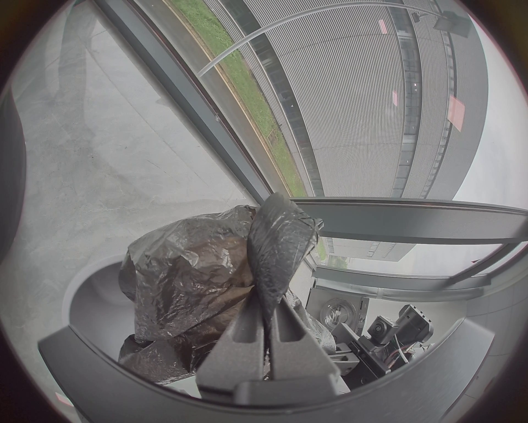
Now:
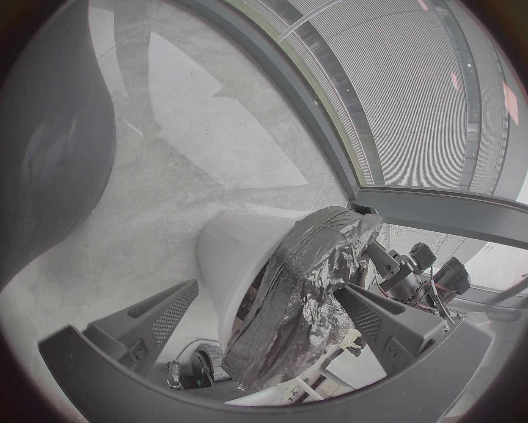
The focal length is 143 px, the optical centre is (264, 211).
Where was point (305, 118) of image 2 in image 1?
[205, 135]
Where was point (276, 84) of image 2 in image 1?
[175, 101]
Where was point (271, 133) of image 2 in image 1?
[160, 154]
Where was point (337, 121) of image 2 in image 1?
[242, 136]
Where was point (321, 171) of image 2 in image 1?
[226, 188]
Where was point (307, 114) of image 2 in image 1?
[207, 131]
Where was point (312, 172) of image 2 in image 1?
[213, 190]
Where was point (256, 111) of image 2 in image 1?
[145, 132]
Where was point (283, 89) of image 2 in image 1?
[182, 106]
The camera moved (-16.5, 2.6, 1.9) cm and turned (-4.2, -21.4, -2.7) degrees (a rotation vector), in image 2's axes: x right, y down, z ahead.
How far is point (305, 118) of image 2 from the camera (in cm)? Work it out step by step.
In image 1: (205, 135)
Lens distortion: too large to triangulate
Depth by eye ≈ 43.3 cm
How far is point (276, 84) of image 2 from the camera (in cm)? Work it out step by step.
In image 1: (175, 101)
Lens distortion: too large to triangulate
Depth by eye ≈ 36.0 cm
